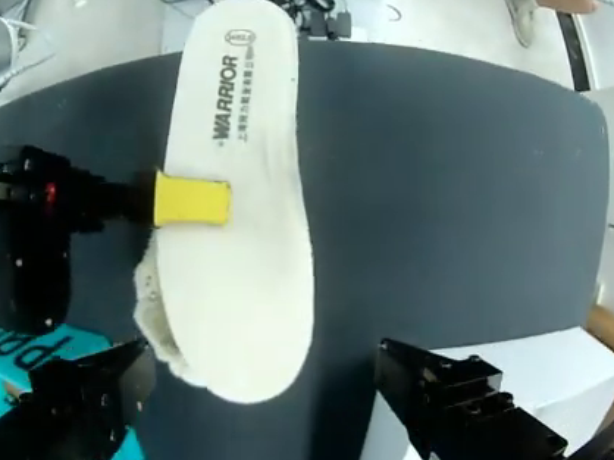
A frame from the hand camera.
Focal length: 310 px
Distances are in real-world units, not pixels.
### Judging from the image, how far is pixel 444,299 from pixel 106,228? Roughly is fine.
About 43 cm, straight-line.

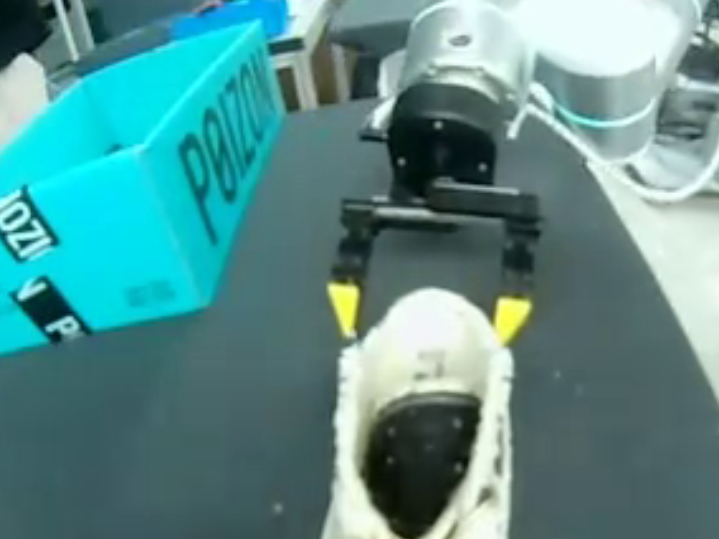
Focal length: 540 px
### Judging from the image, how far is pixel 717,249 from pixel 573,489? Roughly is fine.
About 166 cm, straight-line.

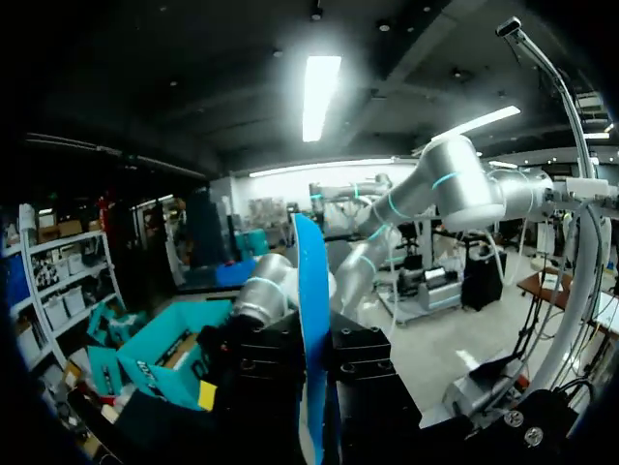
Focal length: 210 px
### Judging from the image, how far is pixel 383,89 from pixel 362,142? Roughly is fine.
About 247 cm, straight-line.

